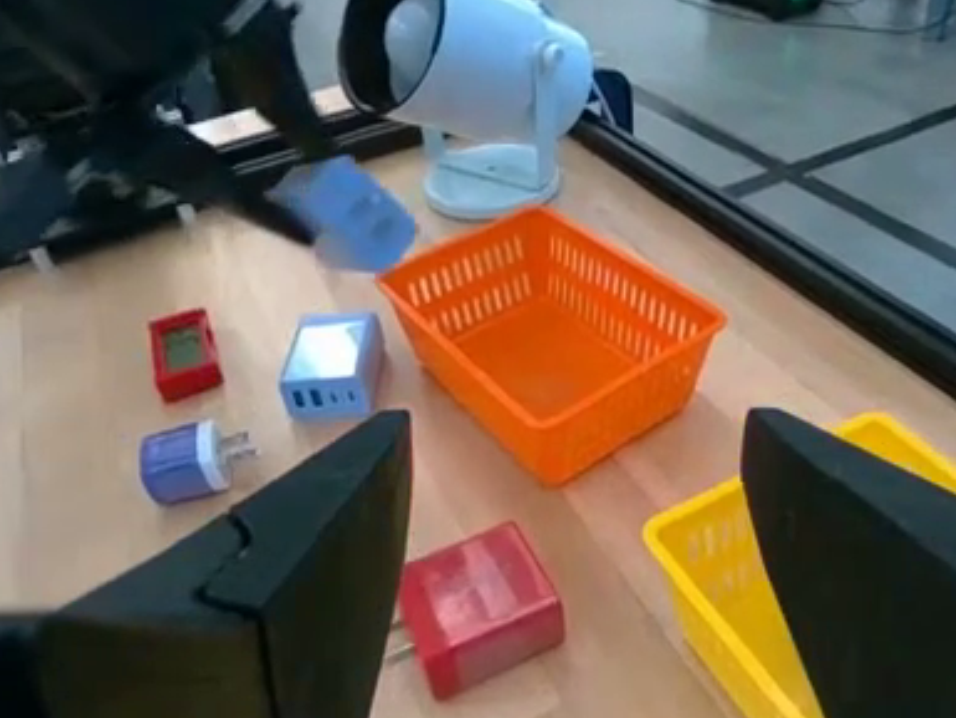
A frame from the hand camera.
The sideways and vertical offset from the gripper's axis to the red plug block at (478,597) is 2.3cm to the left and 15.2cm down.
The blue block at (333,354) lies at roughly 42.8cm from the camera.
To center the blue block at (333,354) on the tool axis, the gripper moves 10.5cm to the left and 11.7cm down.
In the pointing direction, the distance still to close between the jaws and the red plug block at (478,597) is 14.9cm.
